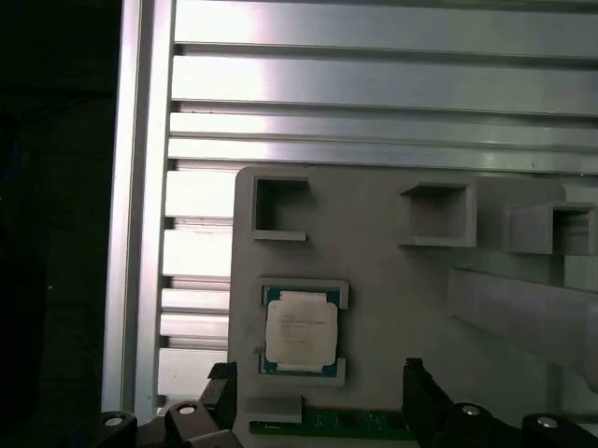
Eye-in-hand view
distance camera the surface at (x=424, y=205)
24.2 cm
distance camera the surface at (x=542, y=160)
25.0 cm
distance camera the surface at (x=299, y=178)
20.6 cm
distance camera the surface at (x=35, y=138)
110.9 cm
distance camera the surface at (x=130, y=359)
24.9 cm
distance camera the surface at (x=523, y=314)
16.1 cm
